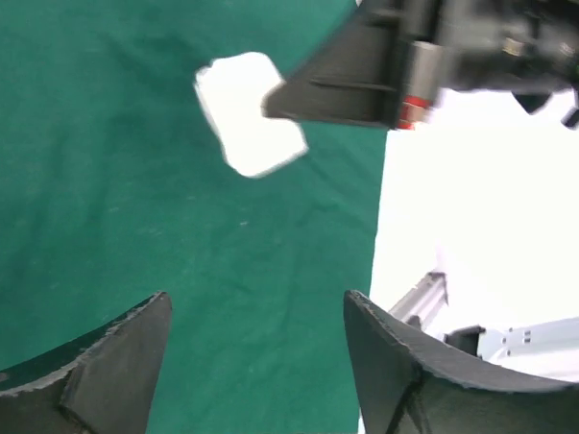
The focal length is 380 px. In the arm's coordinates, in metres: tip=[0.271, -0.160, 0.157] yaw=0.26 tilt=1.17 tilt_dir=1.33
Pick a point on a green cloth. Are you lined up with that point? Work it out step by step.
Green cloth: pixel (104, 201)
Where the gripper would land, going straight down: (93, 285)
Error right in the picture ≈ 0.004 m
Error up in the picture ≈ 0.056 m
Picture right, in the arm's axes = (cos(yaw), sin(yaw)) = (cos(0.26), sin(0.26)) = (0.966, 0.257)
Picture up, in the arm's axes = (-sin(yaw), cos(yaw)) = (-0.257, 0.966)
Move = error right · picture right + error up · picture up = 0.004 · (0.966, 0.257) + 0.056 · (-0.257, 0.966) = (-0.011, 0.055) m
Target = tip + move = (0.271, -0.160) + (-0.011, 0.055) = (0.260, -0.105) m
Distance to move = √((-0.011)² + 0.055²) = 0.056 m
Lined up (within 0.02 m)? 0.056 ≥ 0.02, so no
